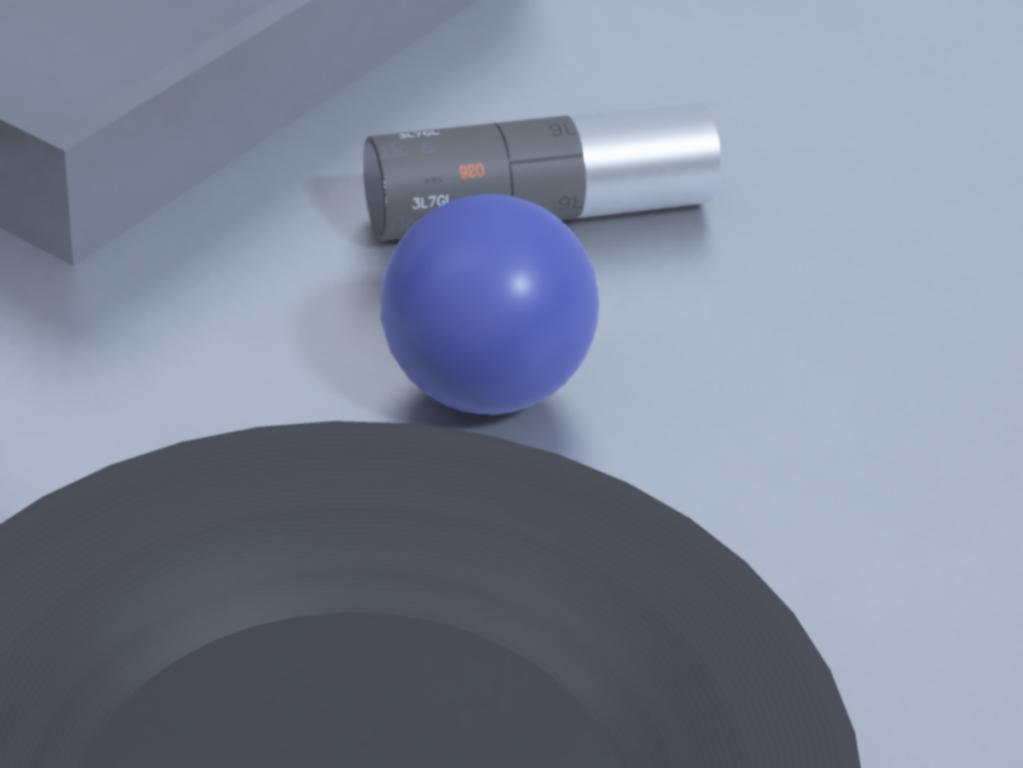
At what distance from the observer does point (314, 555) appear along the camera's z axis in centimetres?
39.9

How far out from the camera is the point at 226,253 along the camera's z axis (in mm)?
477

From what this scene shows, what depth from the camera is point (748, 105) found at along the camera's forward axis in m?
0.530

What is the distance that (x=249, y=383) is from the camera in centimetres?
44.6

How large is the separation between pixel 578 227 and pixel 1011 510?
0.111 metres

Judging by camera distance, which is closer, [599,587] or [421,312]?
[599,587]

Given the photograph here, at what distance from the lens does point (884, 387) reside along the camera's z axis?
1.495ft

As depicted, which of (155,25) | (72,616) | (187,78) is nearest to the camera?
(72,616)

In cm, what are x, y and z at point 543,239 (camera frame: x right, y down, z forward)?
(0.6, -2.5, 42.3)

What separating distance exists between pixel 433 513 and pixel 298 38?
141 millimetres

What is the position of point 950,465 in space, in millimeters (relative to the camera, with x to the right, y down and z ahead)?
(80, 15, 439)

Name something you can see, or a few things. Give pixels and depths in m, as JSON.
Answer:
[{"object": "ball", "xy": [489, 304], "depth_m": 0.416}]

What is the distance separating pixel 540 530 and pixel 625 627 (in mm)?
24

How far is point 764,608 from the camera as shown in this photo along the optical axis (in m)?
0.383

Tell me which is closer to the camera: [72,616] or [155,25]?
[72,616]

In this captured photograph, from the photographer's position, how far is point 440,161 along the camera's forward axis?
1.549 ft

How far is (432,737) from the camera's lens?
37.5cm

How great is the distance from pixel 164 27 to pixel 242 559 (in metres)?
0.180
